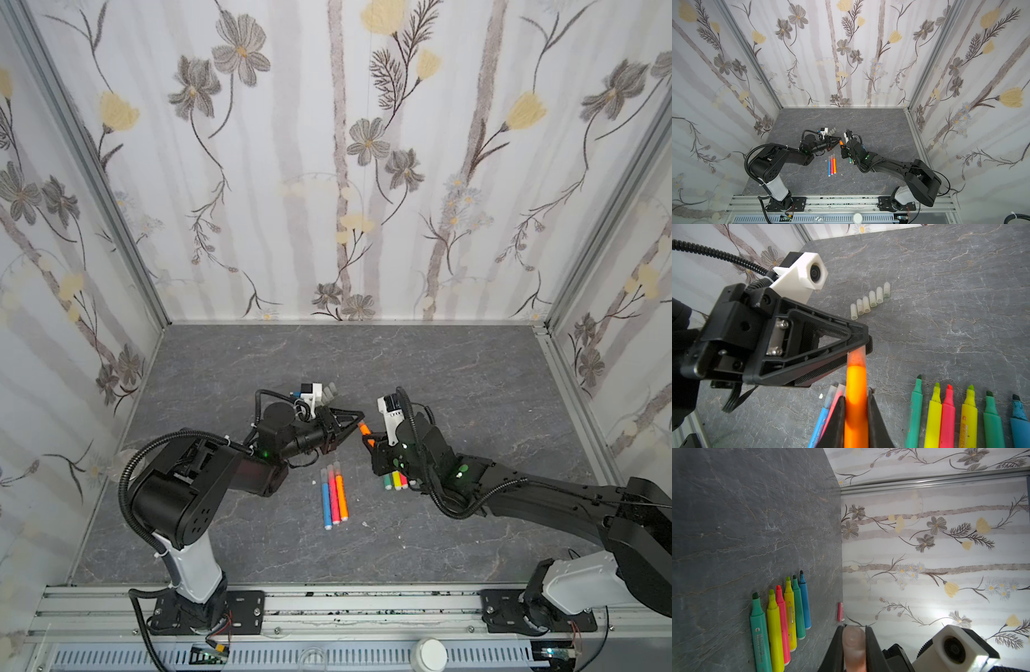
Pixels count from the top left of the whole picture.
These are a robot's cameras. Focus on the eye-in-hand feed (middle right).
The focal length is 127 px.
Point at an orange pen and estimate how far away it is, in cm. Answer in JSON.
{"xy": [856, 388], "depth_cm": 8.7}
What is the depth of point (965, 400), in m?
0.172
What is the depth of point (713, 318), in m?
0.090
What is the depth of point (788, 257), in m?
0.149
